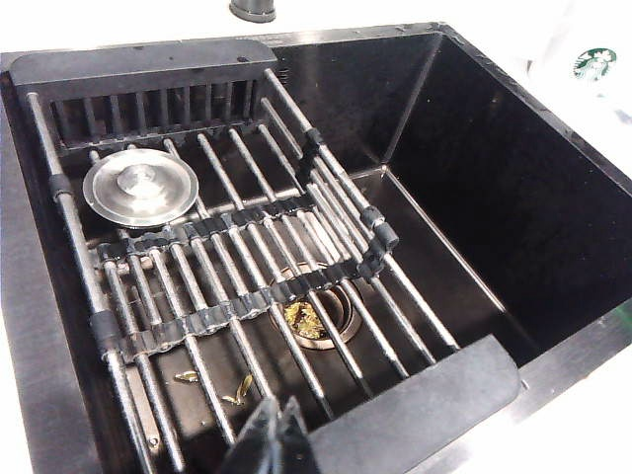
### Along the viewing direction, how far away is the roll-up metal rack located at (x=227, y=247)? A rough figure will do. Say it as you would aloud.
Thirty-seven centimetres

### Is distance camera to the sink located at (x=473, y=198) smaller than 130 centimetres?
Yep

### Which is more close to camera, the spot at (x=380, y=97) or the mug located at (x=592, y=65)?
The mug located at (x=592, y=65)

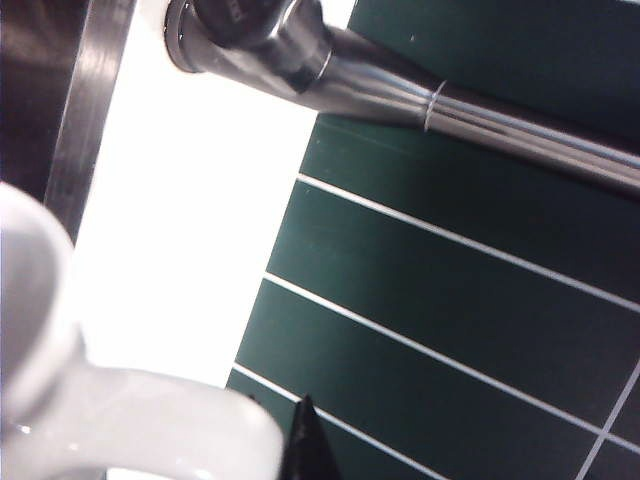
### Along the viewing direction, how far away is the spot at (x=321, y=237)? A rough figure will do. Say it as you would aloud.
Thirty-one centimetres

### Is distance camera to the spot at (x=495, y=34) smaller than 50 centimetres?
Yep

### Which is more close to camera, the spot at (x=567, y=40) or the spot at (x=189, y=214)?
The spot at (x=567, y=40)

